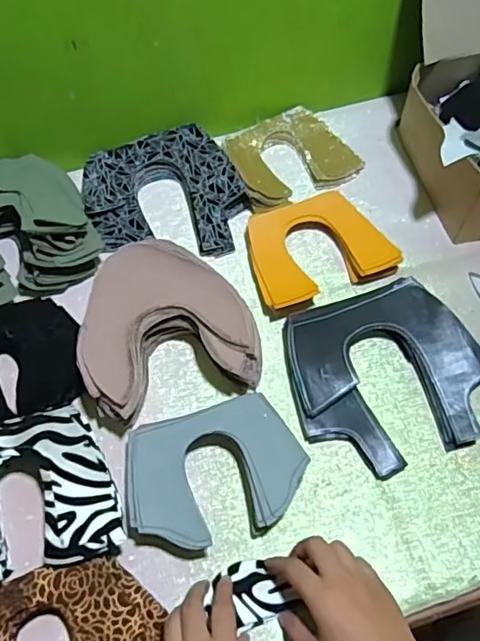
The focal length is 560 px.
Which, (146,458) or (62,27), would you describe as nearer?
(146,458)

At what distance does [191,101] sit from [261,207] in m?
0.17

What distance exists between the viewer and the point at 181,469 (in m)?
0.51

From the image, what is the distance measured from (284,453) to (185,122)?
0.45 m

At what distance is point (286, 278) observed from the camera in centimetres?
60.9

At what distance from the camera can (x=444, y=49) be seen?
2.092 feet

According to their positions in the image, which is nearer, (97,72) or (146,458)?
(146,458)

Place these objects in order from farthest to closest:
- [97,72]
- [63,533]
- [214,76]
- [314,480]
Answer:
[214,76] > [97,72] > [314,480] > [63,533]

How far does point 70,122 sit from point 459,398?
0.54 metres

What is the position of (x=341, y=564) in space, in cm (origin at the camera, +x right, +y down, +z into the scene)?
(8.3, 19.8, 45.8)

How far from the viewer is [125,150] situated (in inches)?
27.52

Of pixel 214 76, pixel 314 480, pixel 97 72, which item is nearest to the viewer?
pixel 314 480

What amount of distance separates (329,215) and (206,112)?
0.739ft

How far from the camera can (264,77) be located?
0.71 m

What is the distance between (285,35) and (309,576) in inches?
23.83

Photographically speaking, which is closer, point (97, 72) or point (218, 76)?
point (97, 72)

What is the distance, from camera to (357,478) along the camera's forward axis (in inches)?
21.01

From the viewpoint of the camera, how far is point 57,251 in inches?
23.74

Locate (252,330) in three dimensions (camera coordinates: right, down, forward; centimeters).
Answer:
(1.2, 1.0, 55.4)

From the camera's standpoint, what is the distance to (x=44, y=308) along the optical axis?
0.61m

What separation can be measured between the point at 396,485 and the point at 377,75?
1.776 feet

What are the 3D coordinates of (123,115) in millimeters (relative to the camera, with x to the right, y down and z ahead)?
(-147, -260, 699)

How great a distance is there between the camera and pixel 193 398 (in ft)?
1.89
